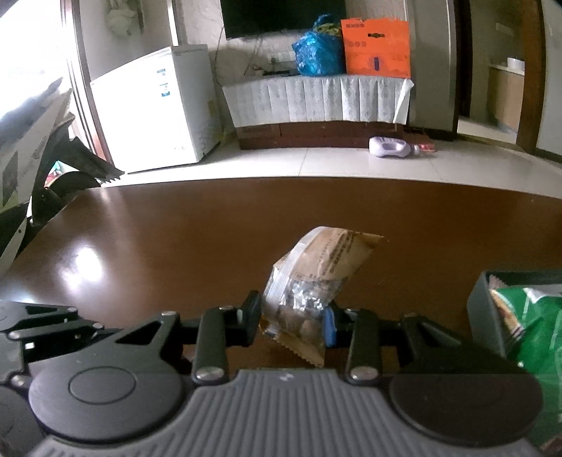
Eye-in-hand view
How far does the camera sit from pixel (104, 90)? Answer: About 1379 millimetres
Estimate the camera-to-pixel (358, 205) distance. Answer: About 303 millimetres
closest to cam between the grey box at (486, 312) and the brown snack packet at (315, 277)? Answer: The brown snack packet
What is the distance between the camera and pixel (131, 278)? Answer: About 249 millimetres
